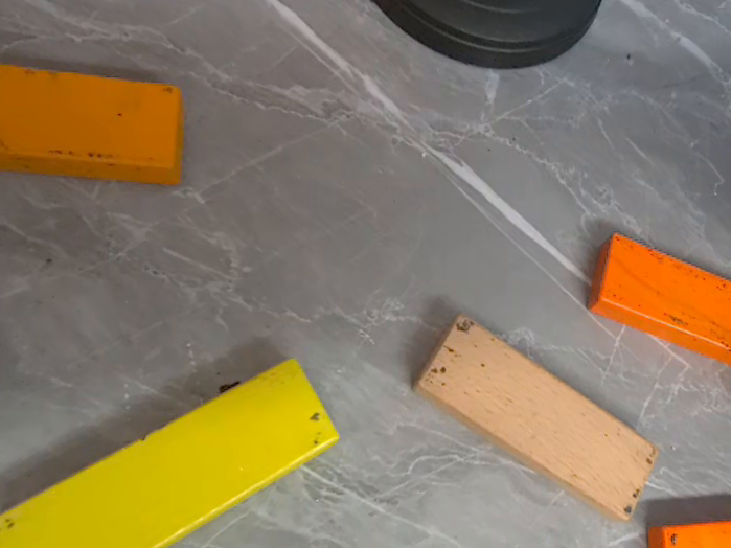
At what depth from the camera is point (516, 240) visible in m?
0.277

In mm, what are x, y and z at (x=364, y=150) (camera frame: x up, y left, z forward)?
(43, -3, 283)

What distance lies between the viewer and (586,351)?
265 mm

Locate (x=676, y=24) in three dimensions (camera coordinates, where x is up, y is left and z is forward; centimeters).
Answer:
(11.3, -14.6, 31.7)

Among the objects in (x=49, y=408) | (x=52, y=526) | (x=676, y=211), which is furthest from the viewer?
(x=676, y=211)

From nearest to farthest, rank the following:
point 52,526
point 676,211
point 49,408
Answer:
point 52,526
point 49,408
point 676,211

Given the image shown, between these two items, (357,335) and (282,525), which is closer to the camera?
(282,525)

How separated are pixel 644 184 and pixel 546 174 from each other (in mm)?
45

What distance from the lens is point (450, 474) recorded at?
24.9 cm

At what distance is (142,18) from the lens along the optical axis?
0.956 ft

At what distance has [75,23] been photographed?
0.947 feet

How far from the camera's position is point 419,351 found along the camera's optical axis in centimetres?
26.1

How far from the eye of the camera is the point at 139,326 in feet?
0.847

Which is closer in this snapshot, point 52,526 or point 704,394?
point 52,526

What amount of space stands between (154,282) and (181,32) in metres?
0.088

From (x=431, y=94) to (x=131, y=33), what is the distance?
104mm

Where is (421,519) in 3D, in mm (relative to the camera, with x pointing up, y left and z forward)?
(-79, -20, 243)

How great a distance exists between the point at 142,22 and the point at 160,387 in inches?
4.85

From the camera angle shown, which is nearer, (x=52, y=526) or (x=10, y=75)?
(x=52, y=526)

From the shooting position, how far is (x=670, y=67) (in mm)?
309

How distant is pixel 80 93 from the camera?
0.265 m

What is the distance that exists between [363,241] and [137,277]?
0.072 metres

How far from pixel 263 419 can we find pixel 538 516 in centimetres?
9.9
